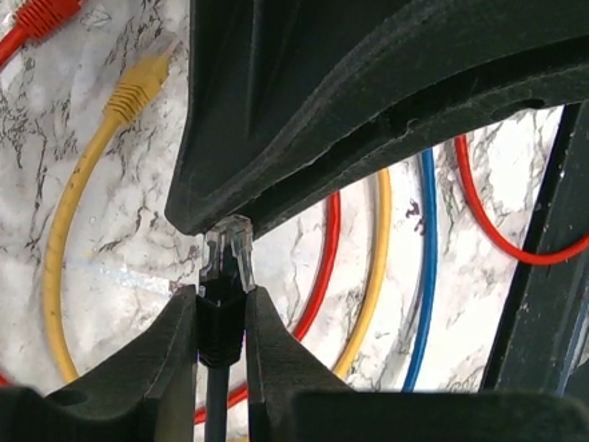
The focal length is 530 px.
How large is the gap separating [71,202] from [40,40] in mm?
62

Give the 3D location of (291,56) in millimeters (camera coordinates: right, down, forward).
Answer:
(-1, -33, 106)

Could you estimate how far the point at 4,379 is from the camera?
19.3cm

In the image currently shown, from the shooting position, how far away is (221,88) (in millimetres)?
122

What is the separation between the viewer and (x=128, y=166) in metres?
0.212

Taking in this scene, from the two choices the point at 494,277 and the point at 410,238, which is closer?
the point at 410,238

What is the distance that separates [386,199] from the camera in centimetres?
27.0

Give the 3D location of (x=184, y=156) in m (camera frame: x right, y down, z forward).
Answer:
(-0.027, -0.016, 0.128)

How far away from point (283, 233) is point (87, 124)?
101 millimetres

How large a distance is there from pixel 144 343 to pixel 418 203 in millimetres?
219

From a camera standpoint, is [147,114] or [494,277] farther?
[494,277]

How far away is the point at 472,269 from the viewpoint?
317 millimetres

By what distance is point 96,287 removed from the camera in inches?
8.26

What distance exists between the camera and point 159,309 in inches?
8.81

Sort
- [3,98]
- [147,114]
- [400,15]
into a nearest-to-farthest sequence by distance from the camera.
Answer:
[400,15] < [3,98] < [147,114]

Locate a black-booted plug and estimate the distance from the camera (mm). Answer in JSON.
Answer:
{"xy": [225, 266], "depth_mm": 130}

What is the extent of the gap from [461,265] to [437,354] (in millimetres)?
54

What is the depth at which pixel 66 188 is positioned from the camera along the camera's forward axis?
0.195 meters
